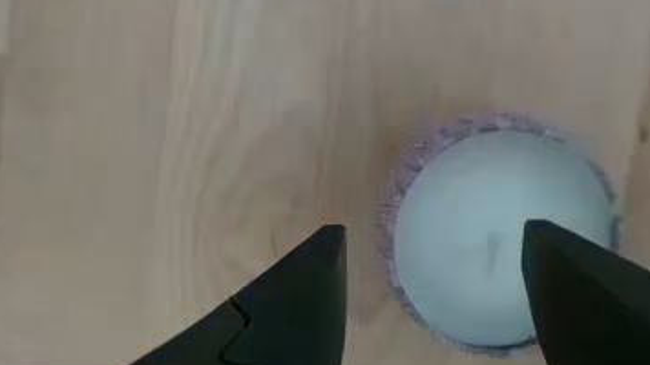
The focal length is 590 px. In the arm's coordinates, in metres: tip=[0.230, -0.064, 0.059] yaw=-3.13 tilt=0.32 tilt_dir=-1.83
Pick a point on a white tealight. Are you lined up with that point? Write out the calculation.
White tealight: at (504, 238)
Going straight down, the gripper lands at: (406, 212)
Error right in the picture ~ 0.024 m
Error up in the picture ~ -0.006 m
Picture right, in the arm's axes = (cos(yaw), sin(yaw)) = (cos(-3.13), sin(-3.13)) = (-1.000, -0.012)
Picture up, in the arm's axes = (-sin(yaw), cos(yaw)) = (0.012, -1.000)
Move = error right * picture right + error up * picture up = 0.024 * (-1.000, -0.012) + (-0.006) * (0.012, -1.000) = (-0.024, 0.006) m
Goal = tip + move = (0.230, -0.064) + (-0.024, 0.006) = (0.206, -0.058) m
Length of the move = sqrt((-0.024)**2 + 0.006**2) = 0.025 m
Lined up (within 0.02 m)? 0.025 >= 0.02, so no
